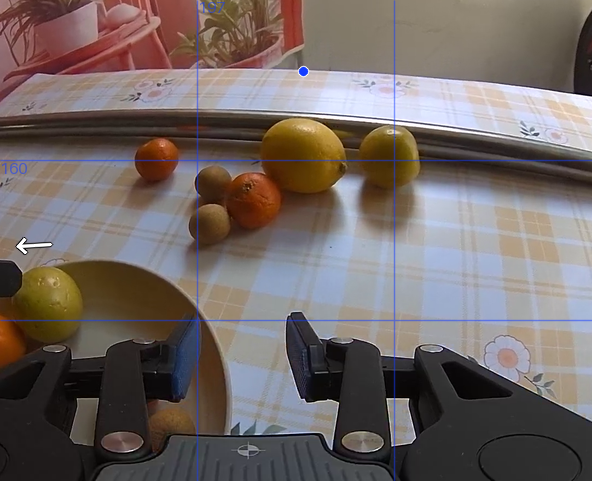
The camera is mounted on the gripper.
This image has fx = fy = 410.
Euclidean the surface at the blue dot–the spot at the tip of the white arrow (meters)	0.365
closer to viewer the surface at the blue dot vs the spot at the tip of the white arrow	spot at the tip of the white arrow
